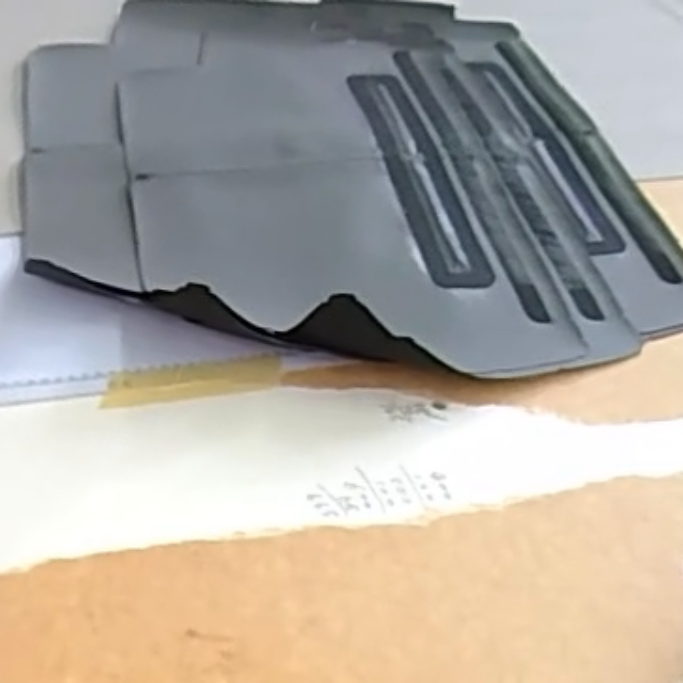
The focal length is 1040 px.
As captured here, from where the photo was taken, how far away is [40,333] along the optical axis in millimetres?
406

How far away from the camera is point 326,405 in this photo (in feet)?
1.302

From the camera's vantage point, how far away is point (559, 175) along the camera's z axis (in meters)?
0.517

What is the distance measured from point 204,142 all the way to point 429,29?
185 mm

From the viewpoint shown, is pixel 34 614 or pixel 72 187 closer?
pixel 34 614

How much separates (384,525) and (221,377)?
9.0 centimetres

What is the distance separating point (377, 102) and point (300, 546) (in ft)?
0.901

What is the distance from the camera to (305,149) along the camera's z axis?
1.661 feet

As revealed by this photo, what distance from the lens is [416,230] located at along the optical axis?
473 mm

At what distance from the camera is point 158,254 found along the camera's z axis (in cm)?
46.0

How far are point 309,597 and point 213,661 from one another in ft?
0.121

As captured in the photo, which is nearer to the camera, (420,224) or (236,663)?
(236,663)

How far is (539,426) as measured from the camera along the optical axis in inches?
15.67

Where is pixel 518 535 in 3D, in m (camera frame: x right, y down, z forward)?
(0.060, 0.066, 0.357)

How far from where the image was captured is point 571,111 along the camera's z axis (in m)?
0.556

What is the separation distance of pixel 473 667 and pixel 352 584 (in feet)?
0.149

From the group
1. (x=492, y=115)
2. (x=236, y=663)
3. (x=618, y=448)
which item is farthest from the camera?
(x=492, y=115)

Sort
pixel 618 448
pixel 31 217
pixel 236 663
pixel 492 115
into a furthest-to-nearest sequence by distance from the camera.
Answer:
pixel 492 115 → pixel 31 217 → pixel 618 448 → pixel 236 663

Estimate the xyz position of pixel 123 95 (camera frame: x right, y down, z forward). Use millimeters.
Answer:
(-113, -127, 538)

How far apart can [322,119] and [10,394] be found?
0.738ft

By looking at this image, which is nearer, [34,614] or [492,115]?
[34,614]

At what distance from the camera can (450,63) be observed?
59.3 centimetres

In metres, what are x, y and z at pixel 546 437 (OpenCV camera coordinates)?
(0.077, 0.036, 0.394)
